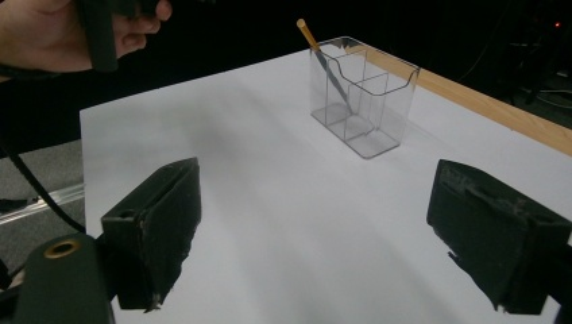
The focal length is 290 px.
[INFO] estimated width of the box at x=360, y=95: 5 inches
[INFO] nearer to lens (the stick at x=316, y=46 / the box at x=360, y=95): the box
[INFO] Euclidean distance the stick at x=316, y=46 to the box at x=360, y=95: 4 inches
